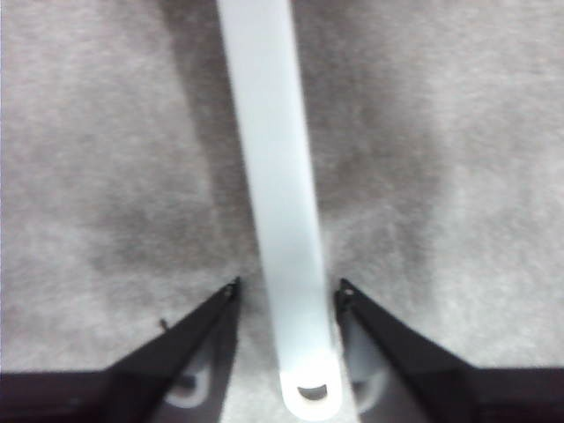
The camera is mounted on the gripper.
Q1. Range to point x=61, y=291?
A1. approx. 12.9 cm

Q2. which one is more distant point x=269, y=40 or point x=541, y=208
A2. point x=541, y=208

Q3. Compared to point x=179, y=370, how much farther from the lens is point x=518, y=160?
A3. approx. 5.7 cm

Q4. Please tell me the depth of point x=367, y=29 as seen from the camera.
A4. approx. 12.9 cm

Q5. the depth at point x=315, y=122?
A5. approx. 13.0 cm

